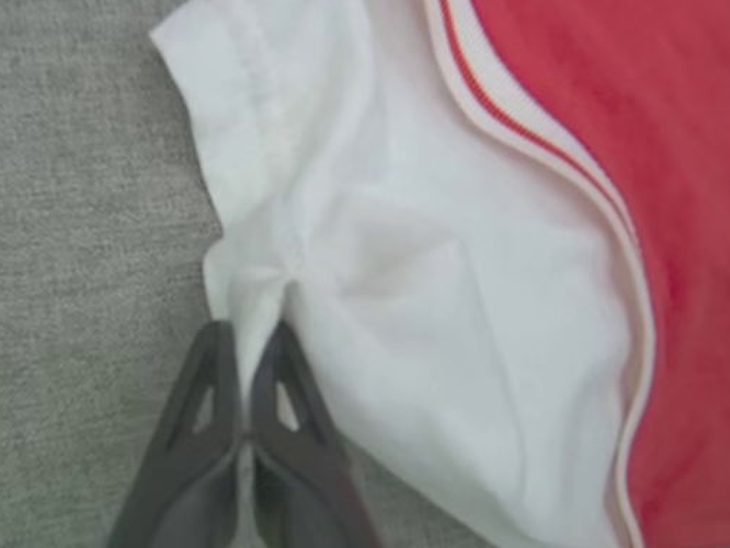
Query: quick q: the spot at (653, 13) under 0.09 m from the cam?
Result: no
Query: Can you tell if the spot at (68, 145) is more than 0.14 m away from the camera?
Result: no
Query: What's the straight distance from the spot at (532, 156) over to the spot at (653, 13)? A rough figure will do.
Result: Best guess: 0.06 m.
Query: Looking at this photo, would you say the spot at (532, 156) is nearer to the camera than the spot at (96, 404)?
Result: no
Query: Could you estimate how much farther the spot at (720, 227) is from the camera than the spot at (446, 494)? A rough figure will do.
Result: The spot at (720, 227) is farther by 0.05 m.
Query: what depth is the spot at (157, 514) at
A rough figure will do.
Result: It's about 0.07 m away.
